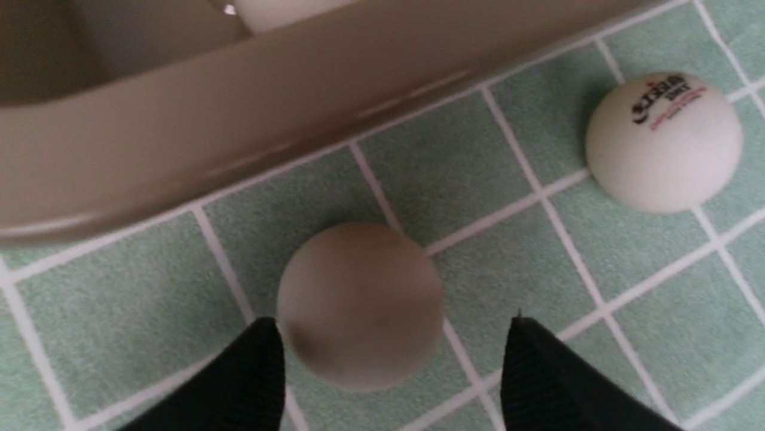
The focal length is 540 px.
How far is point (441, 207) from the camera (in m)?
0.161
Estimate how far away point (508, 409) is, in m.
0.115
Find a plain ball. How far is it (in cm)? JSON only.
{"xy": [360, 307], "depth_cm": 11.8}
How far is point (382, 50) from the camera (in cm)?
6.7
